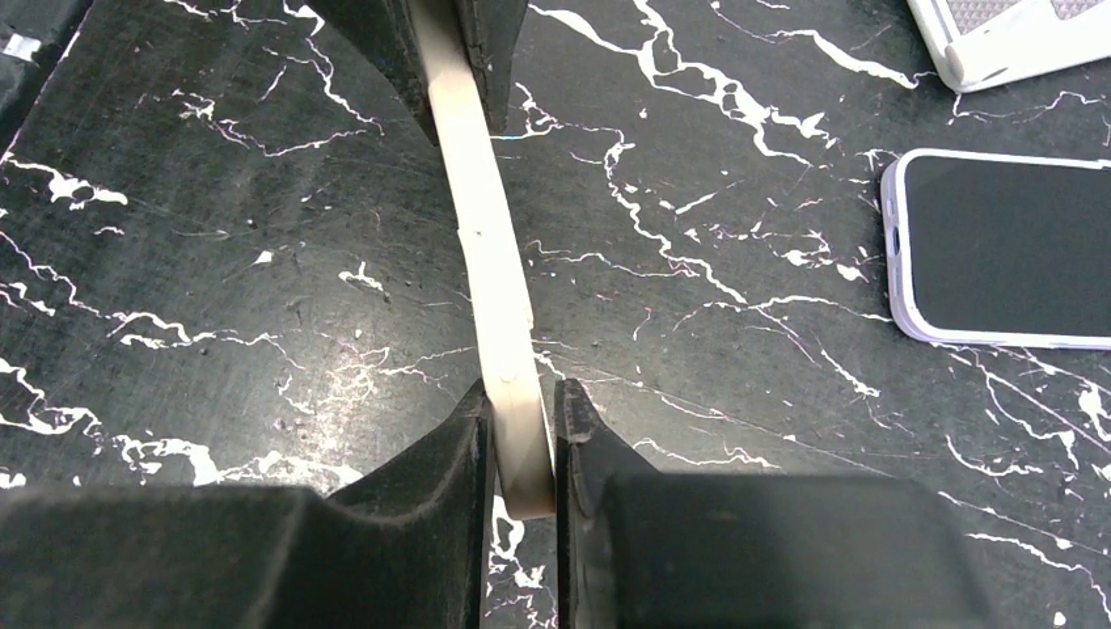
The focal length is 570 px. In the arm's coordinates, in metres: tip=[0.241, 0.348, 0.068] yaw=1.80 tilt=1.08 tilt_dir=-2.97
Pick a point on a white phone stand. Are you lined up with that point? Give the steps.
White phone stand: pixel (1009, 39)
Where the gripper would land if lowered straight down: (526, 387)
Gap right in the image ≈ 0.188 m
Gap up in the image ≈ 0.135 m
Image right, in the arm's axes = (cos(yaw), sin(yaw)) = (cos(1.80), sin(1.80)) = (-0.227, 0.974)
Image up, in the arm's axes = (-sin(yaw), cos(yaw)) = (-0.974, -0.227)
Move = gap right * image right + gap up * image up = 0.188 * (-0.227, 0.974) + 0.135 * (-0.974, -0.227) = (-0.174, 0.152) m
Target = tip + move = (0.241, 0.348) + (-0.174, 0.152) = (0.067, 0.500) m
Distance to move = sqrt((-0.174)^2 + 0.152^2) = 0.231 m
Lined up (within 0.02 m)? 0.231 >= 0.02, so no
